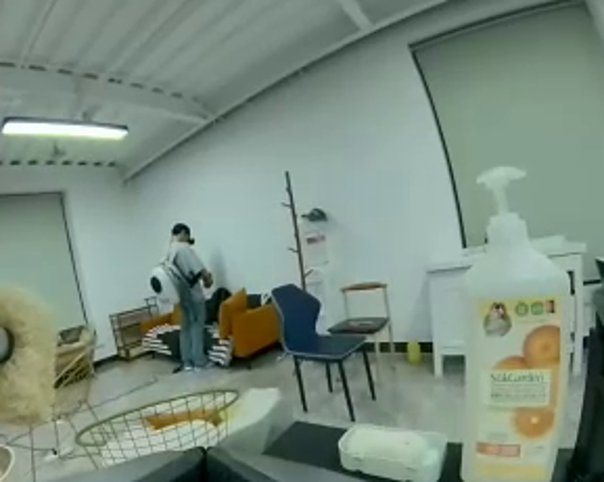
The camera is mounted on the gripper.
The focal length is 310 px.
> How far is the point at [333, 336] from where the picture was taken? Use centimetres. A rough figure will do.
approx. 217 cm
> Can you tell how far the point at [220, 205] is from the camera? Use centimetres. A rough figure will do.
approx. 369 cm
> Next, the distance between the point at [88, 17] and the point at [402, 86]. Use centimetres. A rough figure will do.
approx. 252 cm
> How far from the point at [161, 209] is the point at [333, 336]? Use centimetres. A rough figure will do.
approx. 313 cm
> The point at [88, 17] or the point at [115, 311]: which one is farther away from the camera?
the point at [115, 311]
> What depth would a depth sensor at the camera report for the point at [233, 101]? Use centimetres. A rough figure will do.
approx. 345 cm
